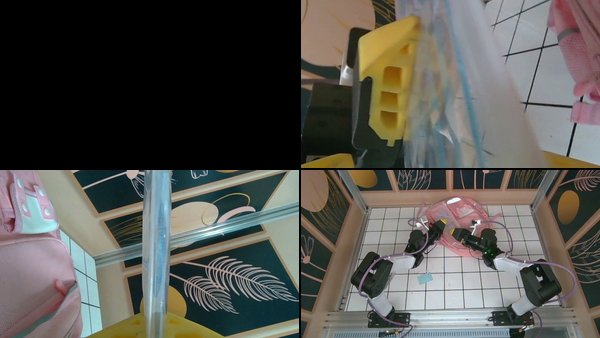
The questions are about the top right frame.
Is the separation between the student bag near (599, 4) and the tool tip below 6 inches?
nope
